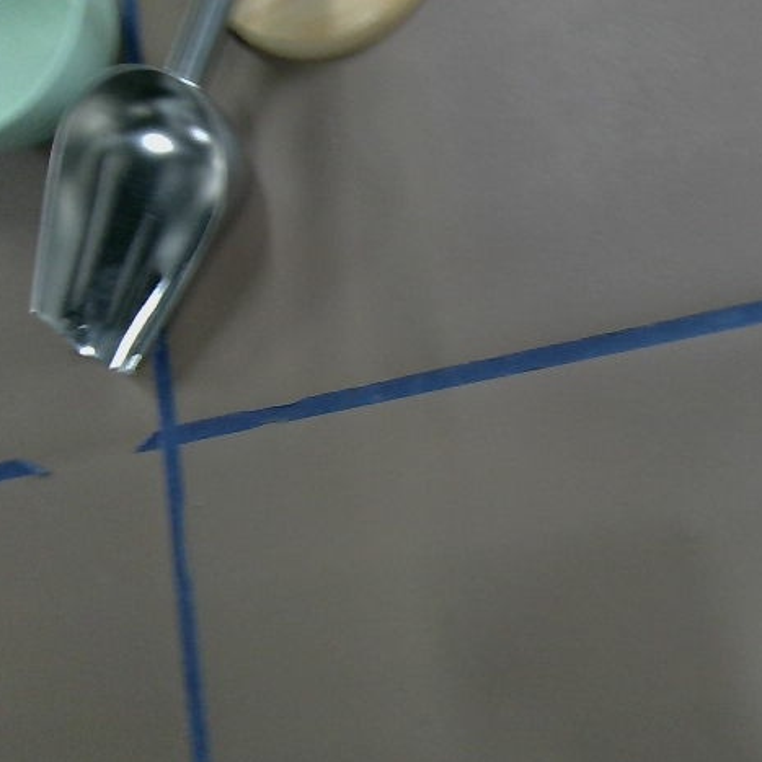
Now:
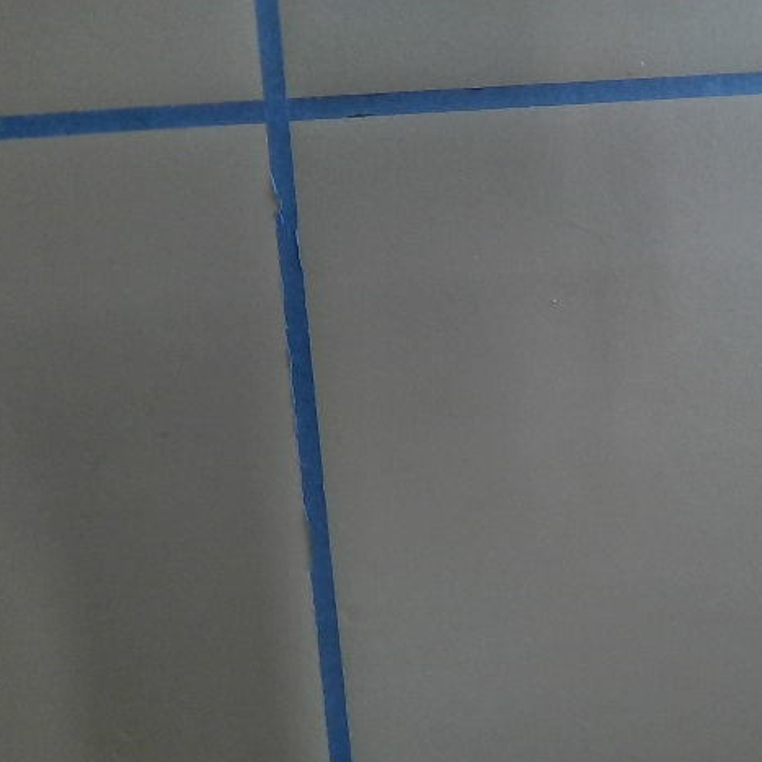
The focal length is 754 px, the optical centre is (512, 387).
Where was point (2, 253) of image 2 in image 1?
[745, 436]
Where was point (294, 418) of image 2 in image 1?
out of view
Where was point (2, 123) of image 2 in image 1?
[735, 310]
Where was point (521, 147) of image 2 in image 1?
out of view
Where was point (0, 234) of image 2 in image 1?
[742, 417]
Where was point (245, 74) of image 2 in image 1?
out of view
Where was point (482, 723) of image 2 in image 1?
out of view
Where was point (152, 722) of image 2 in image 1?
out of view
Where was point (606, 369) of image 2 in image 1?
out of view
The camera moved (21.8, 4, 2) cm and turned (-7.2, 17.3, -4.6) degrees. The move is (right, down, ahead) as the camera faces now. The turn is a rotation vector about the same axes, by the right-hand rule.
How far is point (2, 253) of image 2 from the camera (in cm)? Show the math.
Match in image 1: (745, 436)
Lens distortion: small
With the camera's turn undone = (745, 436) rotated by (7.2, -17.3, 4.6) degrees = (509, 349)
Disparity in x = 509 - 2 = 507 px
Pixels from centre = 509 - 512 = -3 px
Depth = (focal length * move right - pixels from centre * move ahead) / disparity = (754 * 21.8 - (-3) * 2) / 507 = (16437.2 - (-6)) / 507 = 16443.2 / 507 = 32.4 cm
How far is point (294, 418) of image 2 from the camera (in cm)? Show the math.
Match in image 1: out of view, so can't triangulate
Estimated depth: about 34.0 cm
